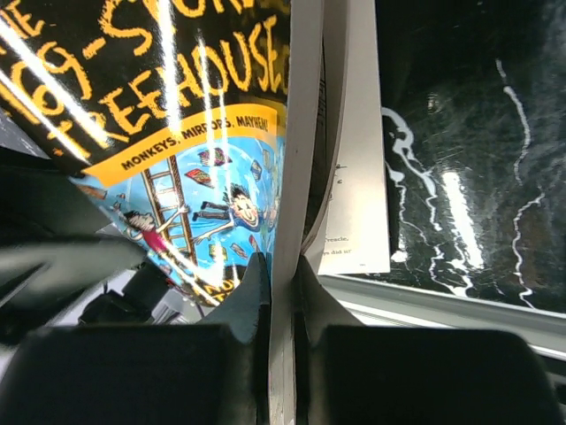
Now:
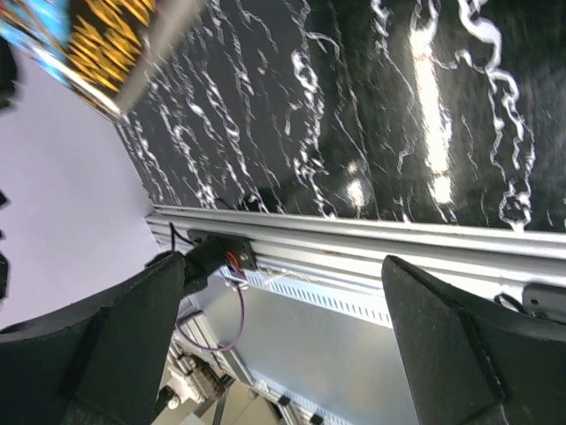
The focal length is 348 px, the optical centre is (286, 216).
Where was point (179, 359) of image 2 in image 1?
hidden
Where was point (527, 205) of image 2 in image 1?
[464, 271]
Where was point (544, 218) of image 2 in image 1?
[490, 286]
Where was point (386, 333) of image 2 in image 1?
hidden
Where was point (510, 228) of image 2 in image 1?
[449, 291]
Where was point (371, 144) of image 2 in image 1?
hidden
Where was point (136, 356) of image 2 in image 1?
on the gripper
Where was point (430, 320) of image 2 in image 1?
on the gripper
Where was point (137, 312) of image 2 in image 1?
on the gripper
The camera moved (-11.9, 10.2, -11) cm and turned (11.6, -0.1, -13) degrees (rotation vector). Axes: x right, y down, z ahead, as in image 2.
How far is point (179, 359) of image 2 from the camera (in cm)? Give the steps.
Match in image 1: hidden, so can't triangulate
Depth by eye ≈ 145.6 cm
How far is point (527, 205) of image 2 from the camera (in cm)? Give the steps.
Match in image 1: (464, 271)
Lens distortion: small
Corrected for the turn = (464, 271) rotated by (-11.6, 0.1, 13) degrees = (450, 389)
Parallax in y = 389 - 205 = 184 px
Pixels from centre = 389 - 216 = 173 px
Depth = (focal length * move down - pixels from centre * move ahead) / parallax = (348 * 10.2 - 173 * (-11)) / 184 = (3549.6 - (-1903)) / 184 = 5452.6 / 184 = 29.6 cm
